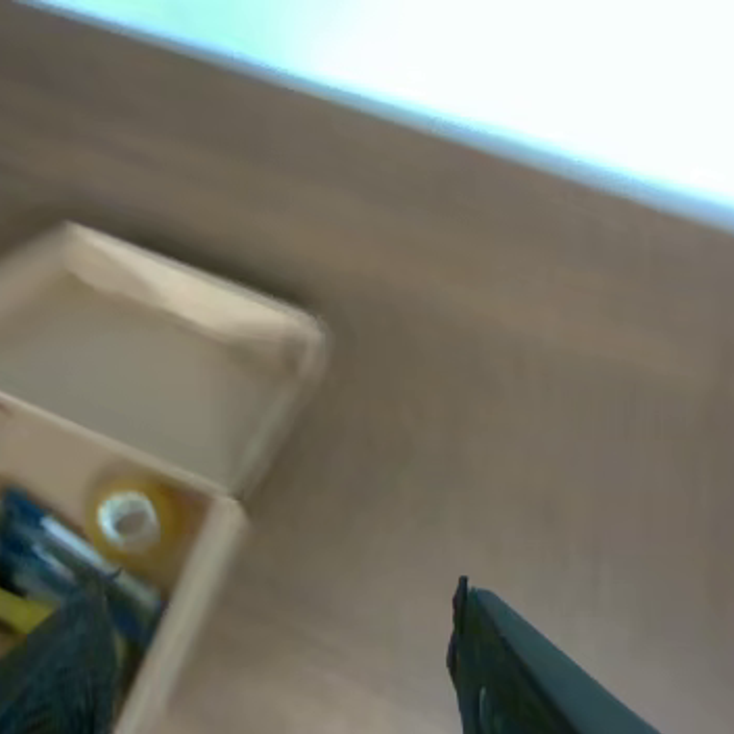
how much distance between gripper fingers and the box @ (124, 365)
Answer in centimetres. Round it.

That's about 35 cm.

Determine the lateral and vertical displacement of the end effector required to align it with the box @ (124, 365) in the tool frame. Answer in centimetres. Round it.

Move 11 cm left and 10 cm down.

